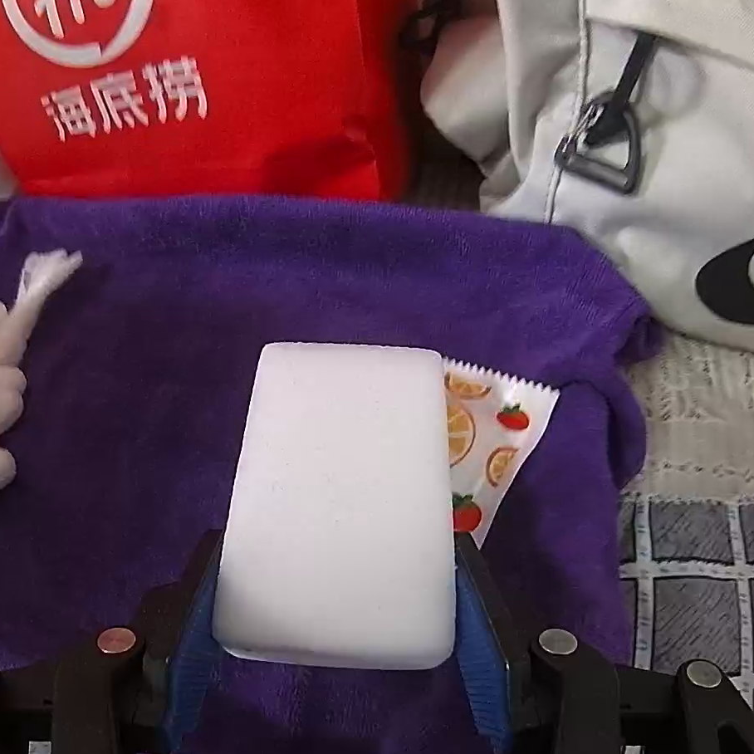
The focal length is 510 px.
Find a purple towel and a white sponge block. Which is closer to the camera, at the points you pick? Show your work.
Purple towel: pixel (140, 362), depth: about 20.7 cm
White sponge block: pixel (338, 560), depth: about 10.3 cm
Depths: 10.3 < 20.7
Closer: white sponge block
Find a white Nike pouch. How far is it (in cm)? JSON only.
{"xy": [619, 85], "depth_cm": 13.1}
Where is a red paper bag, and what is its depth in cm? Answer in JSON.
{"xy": [149, 21], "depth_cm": 14.5}
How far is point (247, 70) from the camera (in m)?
0.162
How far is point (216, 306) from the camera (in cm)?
21.6
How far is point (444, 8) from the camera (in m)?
0.181
